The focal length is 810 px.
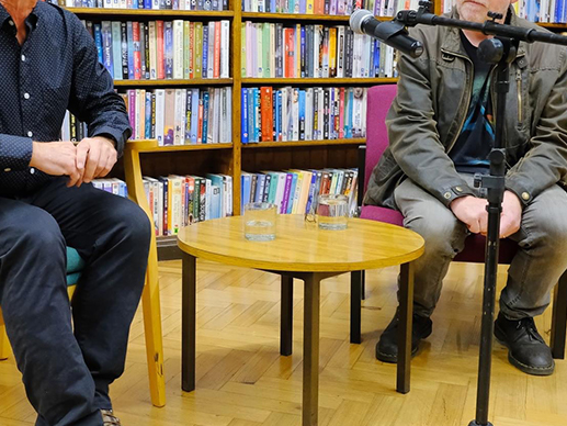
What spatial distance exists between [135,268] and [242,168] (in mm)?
2180

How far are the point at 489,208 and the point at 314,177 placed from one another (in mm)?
2360

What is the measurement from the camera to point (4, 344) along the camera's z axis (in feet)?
7.10

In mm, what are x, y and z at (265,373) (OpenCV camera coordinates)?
(-48, 423, 2151)

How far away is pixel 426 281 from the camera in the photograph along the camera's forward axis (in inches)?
87.4

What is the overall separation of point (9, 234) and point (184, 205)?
1978mm

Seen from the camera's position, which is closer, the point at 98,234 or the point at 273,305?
the point at 98,234

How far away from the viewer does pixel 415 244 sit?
76.5 inches

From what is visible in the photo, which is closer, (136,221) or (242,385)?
(136,221)

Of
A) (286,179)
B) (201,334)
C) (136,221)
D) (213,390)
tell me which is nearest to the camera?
(136,221)

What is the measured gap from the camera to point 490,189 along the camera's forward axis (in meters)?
1.36

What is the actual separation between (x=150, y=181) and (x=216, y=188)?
29 cm

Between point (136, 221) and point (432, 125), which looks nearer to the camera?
point (136, 221)

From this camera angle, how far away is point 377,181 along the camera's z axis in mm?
2439

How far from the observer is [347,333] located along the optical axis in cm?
250

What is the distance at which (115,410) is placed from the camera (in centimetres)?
187

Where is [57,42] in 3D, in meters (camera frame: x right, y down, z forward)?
(-0.52, -0.39, 1.82)

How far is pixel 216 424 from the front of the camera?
182 cm

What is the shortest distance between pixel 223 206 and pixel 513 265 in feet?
5.13

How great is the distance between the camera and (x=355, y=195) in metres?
3.85

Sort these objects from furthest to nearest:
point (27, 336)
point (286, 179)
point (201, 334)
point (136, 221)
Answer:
point (286, 179) → point (201, 334) → point (136, 221) → point (27, 336)

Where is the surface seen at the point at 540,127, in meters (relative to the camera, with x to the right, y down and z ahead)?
(0.71, -0.24, 2.34)

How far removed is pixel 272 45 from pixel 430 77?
1.37m
